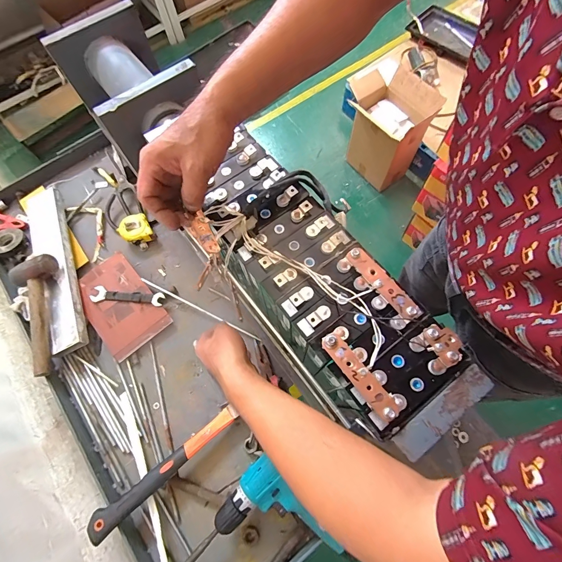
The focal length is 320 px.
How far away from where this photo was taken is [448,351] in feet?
1.125

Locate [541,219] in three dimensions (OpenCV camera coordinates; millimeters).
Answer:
(177, -42, 216)

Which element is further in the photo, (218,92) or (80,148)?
(80,148)

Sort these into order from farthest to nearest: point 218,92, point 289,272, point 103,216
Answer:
point 103,216
point 289,272
point 218,92

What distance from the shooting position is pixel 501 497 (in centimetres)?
16.8

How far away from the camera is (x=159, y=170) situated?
33.5 cm

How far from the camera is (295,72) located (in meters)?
0.355

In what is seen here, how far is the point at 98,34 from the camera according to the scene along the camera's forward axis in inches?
26.54

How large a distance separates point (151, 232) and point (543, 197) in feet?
2.315

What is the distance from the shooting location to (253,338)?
0.656 meters

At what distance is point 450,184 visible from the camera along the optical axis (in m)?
0.340

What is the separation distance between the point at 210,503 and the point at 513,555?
1.783 feet

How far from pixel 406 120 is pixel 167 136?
4.453 ft

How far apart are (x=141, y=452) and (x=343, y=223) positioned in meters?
0.550

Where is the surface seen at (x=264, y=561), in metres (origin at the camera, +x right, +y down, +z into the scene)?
(-0.029, 0.476, 0.538)

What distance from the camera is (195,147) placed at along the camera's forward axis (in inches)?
12.72

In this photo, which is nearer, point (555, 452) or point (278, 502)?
point (555, 452)

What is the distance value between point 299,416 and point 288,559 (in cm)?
40.2

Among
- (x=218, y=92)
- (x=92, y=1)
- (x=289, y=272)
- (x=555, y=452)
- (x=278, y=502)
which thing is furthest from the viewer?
(x=92, y=1)

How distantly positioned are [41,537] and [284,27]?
1.303 meters

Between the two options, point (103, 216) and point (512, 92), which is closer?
point (512, 92)

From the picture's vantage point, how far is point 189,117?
32.1 centimetres

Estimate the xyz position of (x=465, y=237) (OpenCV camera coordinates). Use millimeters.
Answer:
(179, -42, 309)
